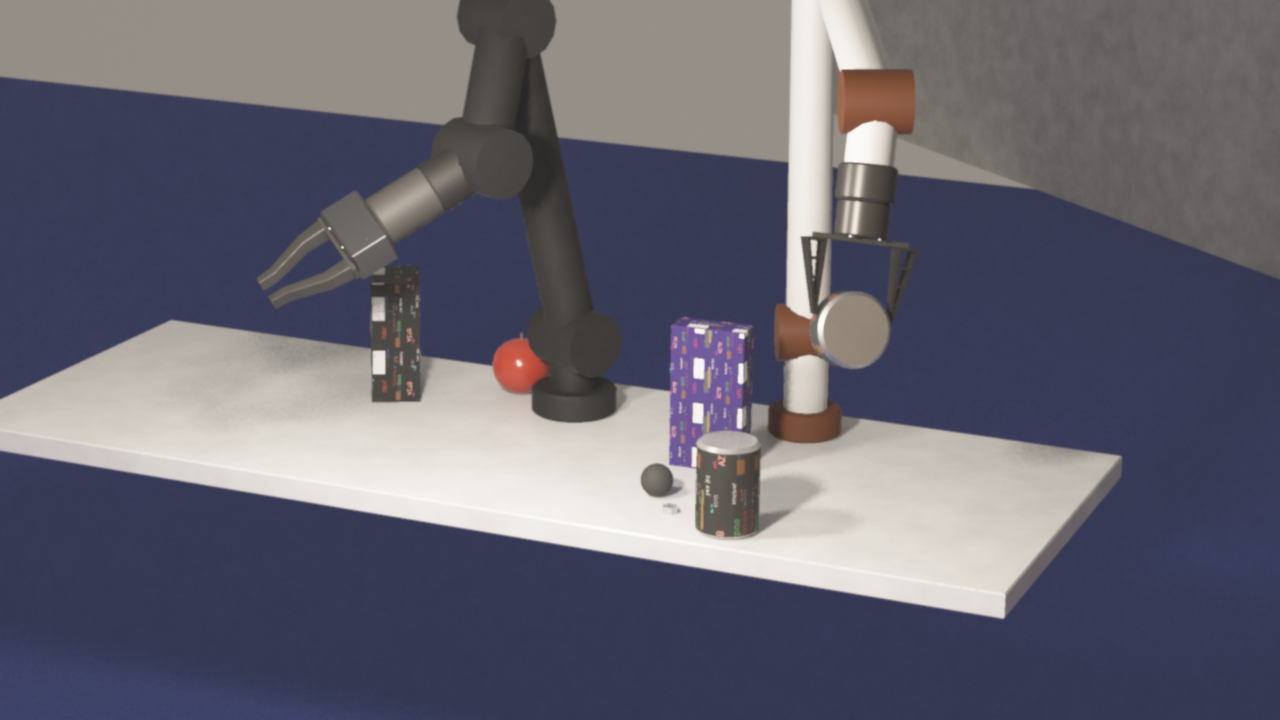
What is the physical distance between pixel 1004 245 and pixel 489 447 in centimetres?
399.7

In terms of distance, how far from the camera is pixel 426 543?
17.255ft

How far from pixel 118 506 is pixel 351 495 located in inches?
82.36

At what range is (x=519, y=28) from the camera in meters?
3.470

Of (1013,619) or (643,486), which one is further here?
(1013,619)

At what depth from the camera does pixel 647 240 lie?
24.257 feet

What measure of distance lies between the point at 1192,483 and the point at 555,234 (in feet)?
7.852

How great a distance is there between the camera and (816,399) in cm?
361.7

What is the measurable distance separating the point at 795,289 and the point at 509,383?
0.427m

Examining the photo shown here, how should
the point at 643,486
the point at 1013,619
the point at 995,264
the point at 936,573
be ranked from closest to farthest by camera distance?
the point at 936,573
the point at 643,486
the point at 1013,619
the point at 995,264

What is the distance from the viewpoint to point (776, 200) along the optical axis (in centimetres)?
782.8

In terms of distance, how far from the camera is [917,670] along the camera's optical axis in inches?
186.04

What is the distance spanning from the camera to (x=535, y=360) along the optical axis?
376.4 cm

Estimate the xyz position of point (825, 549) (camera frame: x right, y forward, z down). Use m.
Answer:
(0.211, 3.255, 0.216)

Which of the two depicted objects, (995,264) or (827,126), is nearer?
(827,126)

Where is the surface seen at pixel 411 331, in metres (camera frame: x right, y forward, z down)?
(-0.298, 3.726, -0.037)

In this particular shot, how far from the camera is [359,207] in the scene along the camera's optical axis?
339.0 cm
